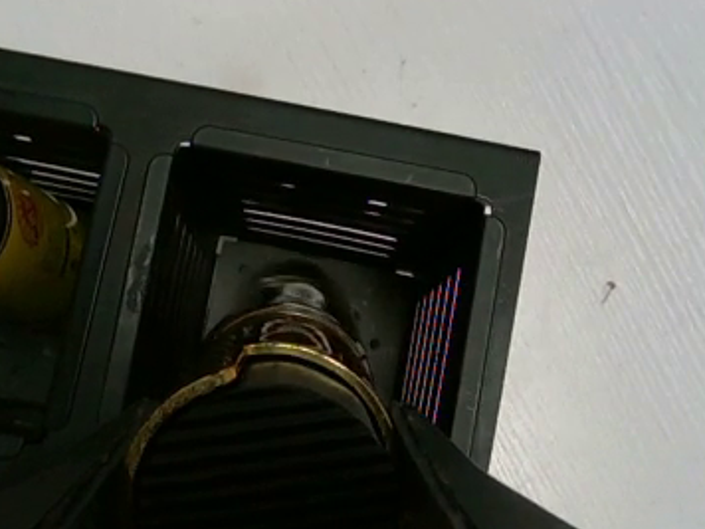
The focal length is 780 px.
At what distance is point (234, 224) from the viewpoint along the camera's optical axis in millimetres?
262

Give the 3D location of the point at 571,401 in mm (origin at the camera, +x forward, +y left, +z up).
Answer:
(313, -87, -55)

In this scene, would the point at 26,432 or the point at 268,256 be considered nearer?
the point at 26,432

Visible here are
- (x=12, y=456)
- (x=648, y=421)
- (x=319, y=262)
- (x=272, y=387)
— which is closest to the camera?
(x=272, y=387)

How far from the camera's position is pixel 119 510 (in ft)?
0.397

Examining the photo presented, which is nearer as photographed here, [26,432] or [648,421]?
[26,432]

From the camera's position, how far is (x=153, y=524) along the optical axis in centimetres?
12.0

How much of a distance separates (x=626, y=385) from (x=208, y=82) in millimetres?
210

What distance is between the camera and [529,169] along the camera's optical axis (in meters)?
0.191

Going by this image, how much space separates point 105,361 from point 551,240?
0.673 ft

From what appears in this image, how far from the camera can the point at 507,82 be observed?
33.4 cm

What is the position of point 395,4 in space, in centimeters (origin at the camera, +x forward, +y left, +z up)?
(33.7, -1.7, 10.8)

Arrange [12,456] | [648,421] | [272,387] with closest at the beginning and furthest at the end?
[272,387], [12,456], [648,421]

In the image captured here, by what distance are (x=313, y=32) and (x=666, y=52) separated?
0.149 meters

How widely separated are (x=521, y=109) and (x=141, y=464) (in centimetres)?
25.5

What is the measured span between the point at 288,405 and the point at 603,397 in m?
0.225

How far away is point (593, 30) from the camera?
341mm

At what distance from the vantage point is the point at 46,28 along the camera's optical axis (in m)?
0.323

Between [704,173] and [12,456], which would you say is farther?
[704,173]

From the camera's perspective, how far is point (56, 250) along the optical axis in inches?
8.43

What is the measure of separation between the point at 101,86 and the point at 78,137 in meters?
0.014

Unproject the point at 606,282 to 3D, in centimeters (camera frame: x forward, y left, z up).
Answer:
(32.2, -10.3, -0.8)

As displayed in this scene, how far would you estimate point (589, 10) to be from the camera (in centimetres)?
34.2
